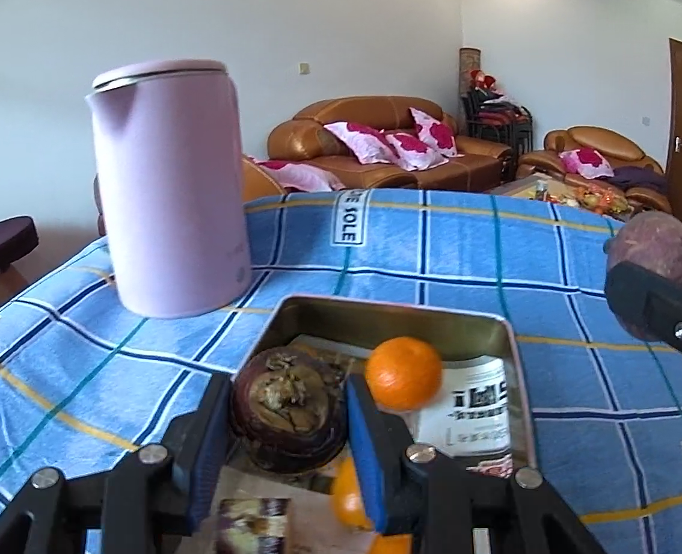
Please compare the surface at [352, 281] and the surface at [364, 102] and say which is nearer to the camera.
The surface at [352, 281]

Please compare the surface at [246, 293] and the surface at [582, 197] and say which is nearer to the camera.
The surface at [246, 293]

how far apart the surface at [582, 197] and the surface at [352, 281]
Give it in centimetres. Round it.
Approximately 190 centimetres

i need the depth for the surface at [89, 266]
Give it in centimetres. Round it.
Approximately 33 centimetres

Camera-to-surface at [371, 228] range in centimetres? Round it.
Approximately 37 centimetres

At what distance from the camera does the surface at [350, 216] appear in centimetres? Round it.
Approximately 38 centimetres

